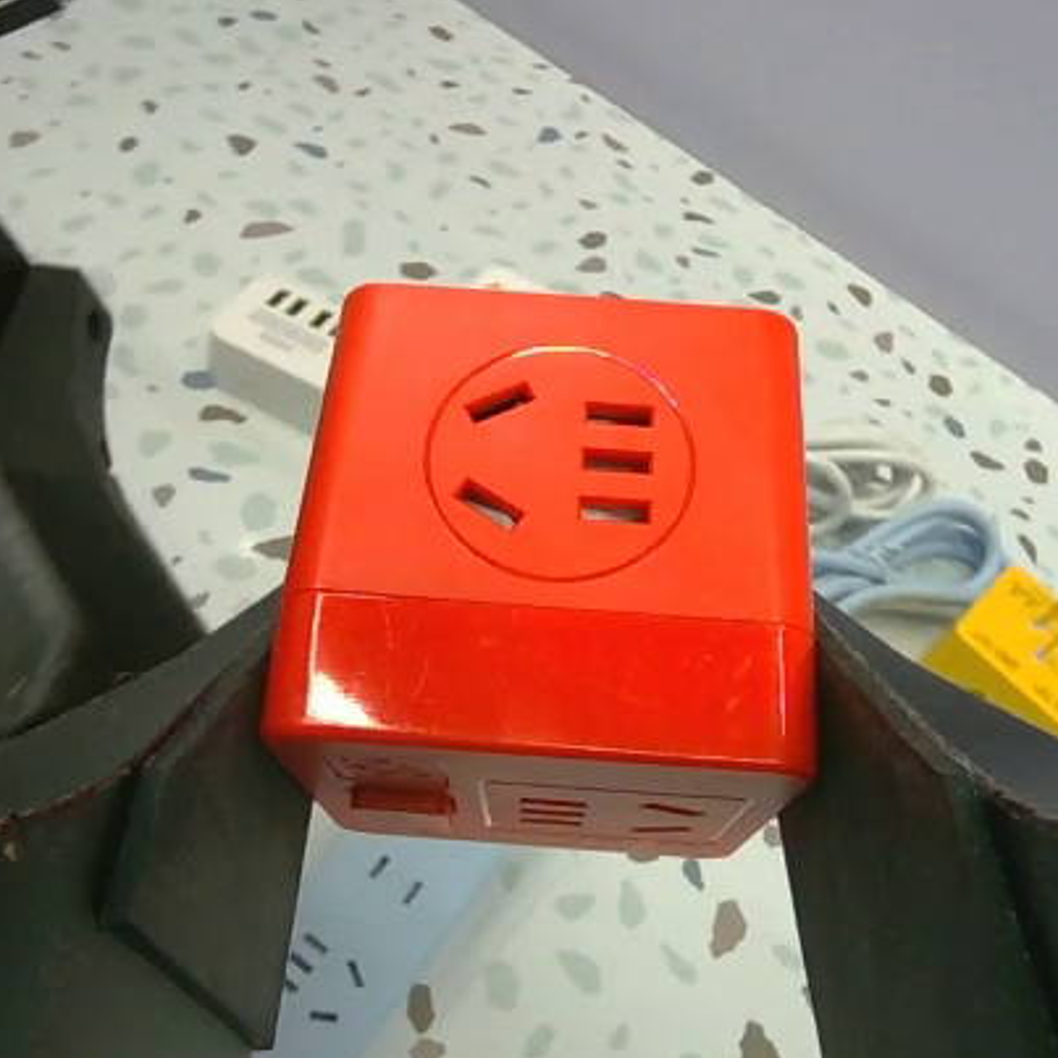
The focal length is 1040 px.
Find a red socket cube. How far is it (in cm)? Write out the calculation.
Location: (547, 631)
Edges: (296, 552), (809, 588)
Size in the image = sqrt((809 - 296)^2 + (588 - 552)^2) = 514 px
Physical size: about 5.7 cm
Depth = focal length * physical size / size in the image = 1040 * 5.7 / 514 = 11.5 cm
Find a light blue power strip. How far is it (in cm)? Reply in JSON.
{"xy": [384, 901], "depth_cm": 30.7}
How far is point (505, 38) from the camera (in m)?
0.720
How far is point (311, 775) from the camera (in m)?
0.118
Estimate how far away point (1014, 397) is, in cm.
60.1
